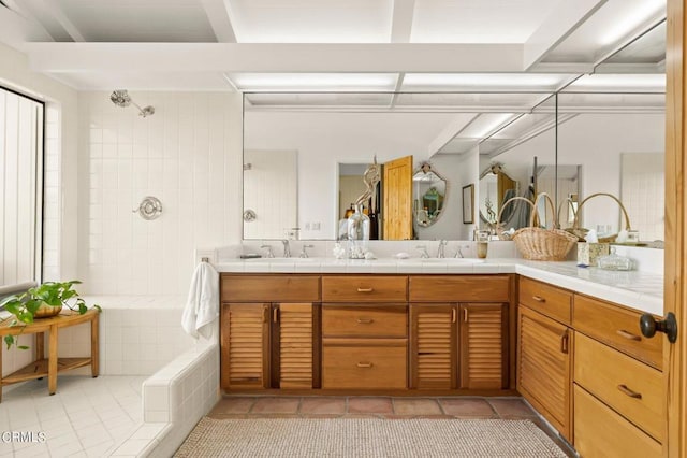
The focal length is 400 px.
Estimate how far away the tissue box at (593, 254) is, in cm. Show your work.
Edges: (576, 252), (610, 252)
Actual span ≈ 20.9 cm
Span in pixels = 610 − 576 = 34 px
Depth = focal length × actual span / span in pixels = 400 × 20.9 / 34 = 245.9 cm
